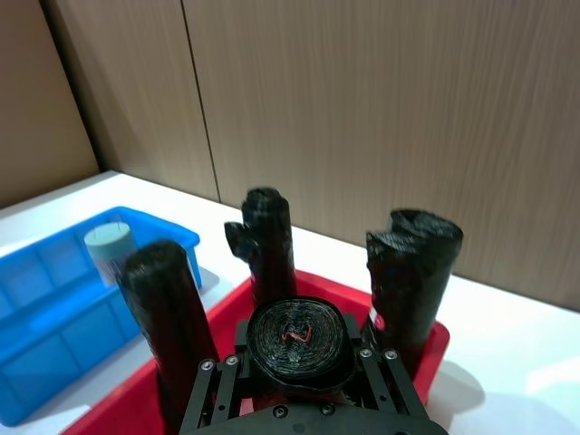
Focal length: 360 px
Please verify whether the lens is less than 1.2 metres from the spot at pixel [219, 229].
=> yes
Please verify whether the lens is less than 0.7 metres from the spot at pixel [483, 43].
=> yes
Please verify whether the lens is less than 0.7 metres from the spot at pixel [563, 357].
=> yes
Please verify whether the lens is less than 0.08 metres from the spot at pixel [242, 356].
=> no
